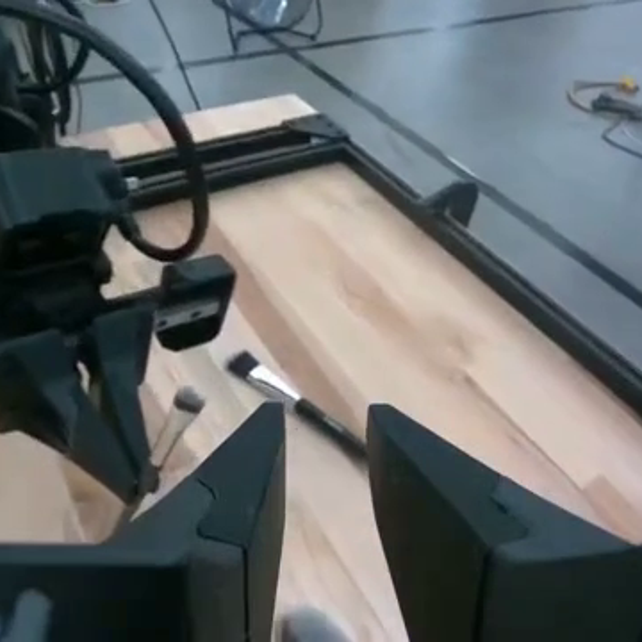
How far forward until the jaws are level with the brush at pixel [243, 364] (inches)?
11.9

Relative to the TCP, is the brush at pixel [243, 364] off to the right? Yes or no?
No.

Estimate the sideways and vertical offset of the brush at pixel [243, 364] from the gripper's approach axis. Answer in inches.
1.3 to the left and 4.9 down

